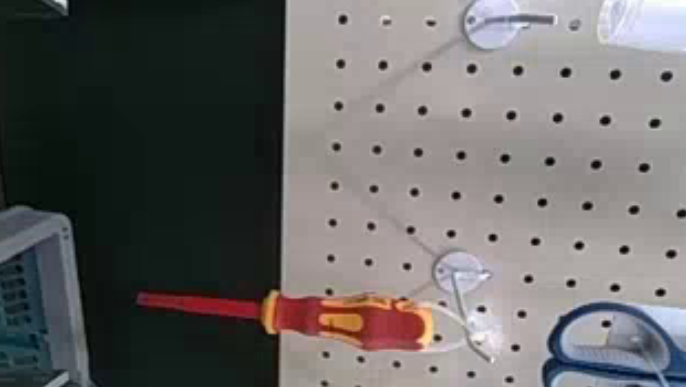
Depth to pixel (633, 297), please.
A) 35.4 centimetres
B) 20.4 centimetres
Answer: A)
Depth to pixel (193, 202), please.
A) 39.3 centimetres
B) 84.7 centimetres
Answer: A)
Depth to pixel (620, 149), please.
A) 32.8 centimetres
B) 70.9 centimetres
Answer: A)
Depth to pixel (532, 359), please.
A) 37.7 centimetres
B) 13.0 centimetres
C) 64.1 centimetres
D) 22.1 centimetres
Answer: A)
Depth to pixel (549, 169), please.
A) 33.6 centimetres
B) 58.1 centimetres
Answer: A)
